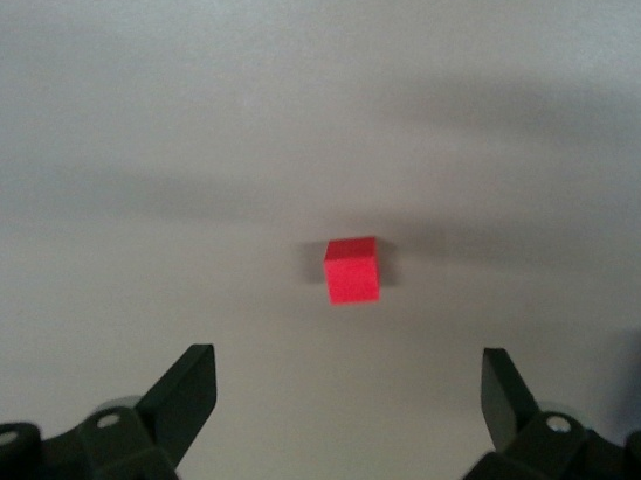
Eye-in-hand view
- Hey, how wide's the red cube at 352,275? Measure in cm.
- about 3.3 centimetres
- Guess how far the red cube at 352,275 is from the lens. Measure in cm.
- about 29.5 centimetres
